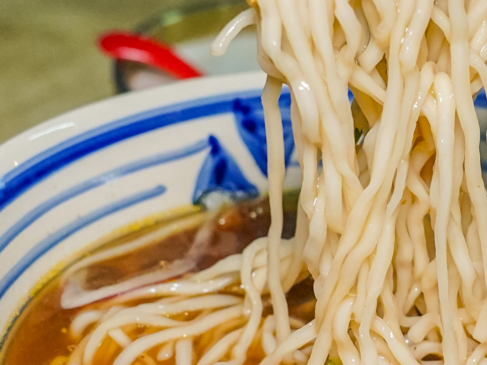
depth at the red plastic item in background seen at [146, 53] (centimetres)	48
